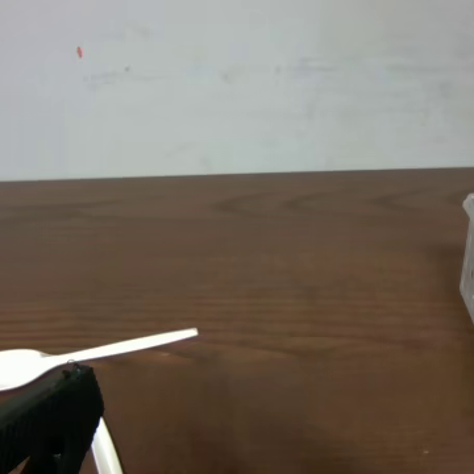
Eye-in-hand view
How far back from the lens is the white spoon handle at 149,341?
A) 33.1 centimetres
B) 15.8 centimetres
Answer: A
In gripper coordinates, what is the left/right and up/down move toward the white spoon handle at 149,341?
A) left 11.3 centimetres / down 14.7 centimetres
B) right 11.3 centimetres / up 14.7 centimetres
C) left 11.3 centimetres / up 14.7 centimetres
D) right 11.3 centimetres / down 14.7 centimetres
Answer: A
